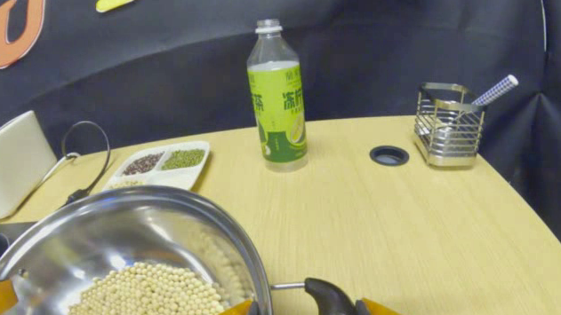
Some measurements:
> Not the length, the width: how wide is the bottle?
5.9 centimeters
